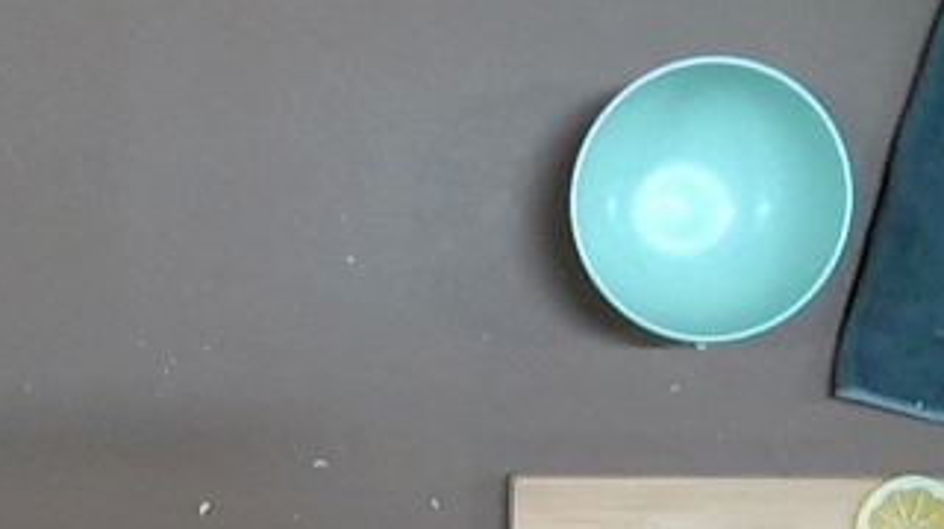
distance from camera to the round blue bowl @ (713, 177)? (Unit: cm)
57.3 cm, roughly.
How wide does the round blue bowl @ (713, 177) measure? (Unit: cm)
I'd say 13.2 cm.
Give me the direct distance from the slice @ (910, 527) to the round blue bowl @ (713, 177). (Unit: cm)
Somewhere around 20.9 cm.
